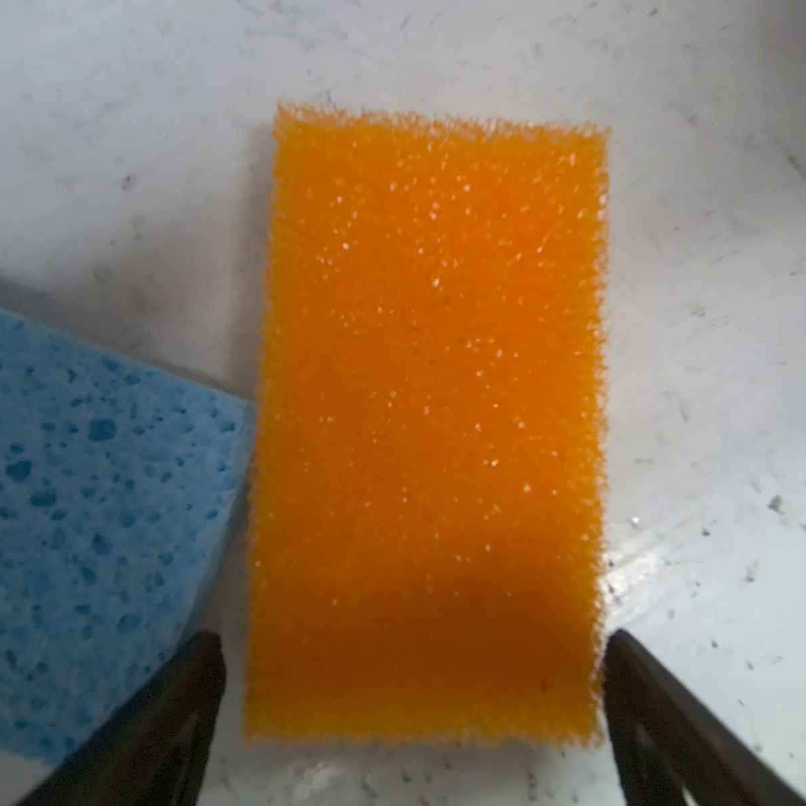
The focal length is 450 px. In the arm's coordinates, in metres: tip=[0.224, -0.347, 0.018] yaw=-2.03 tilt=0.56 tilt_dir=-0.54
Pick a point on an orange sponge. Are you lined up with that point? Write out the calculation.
Orange sponge: pixel (429, 418)
Going straight down, the gripper lands at: (404, 655)
Gap right in the picture: about 0.005 m
Gap up in the picture: about 0.046 m
Picture right, in the arm's axes = (cos(yaw), sin(yaw)) = (cos(-2.03), sin(-2.03)) = (-0.443, -0.896)
Picture up, in the arm's axes = (-sin(yaw), cos(yaw)) = (0.896, -0.443)
Move = gap right * picture right + gap up * picture up = 0.005 * (-0.443, -0.896) + 0.046 * (0.896, -0.443) = (0.039, -0.025) m
Target = tip + move = (0.224, -0.347) + (0.039, -0.025) = (0.263, -0.372) m
Length of the move = sqrt(0.039^2 + (-0.025)^2) = 0.046 m
Lined up (within 0.02 m)? 0.046 >= 0.02, so no
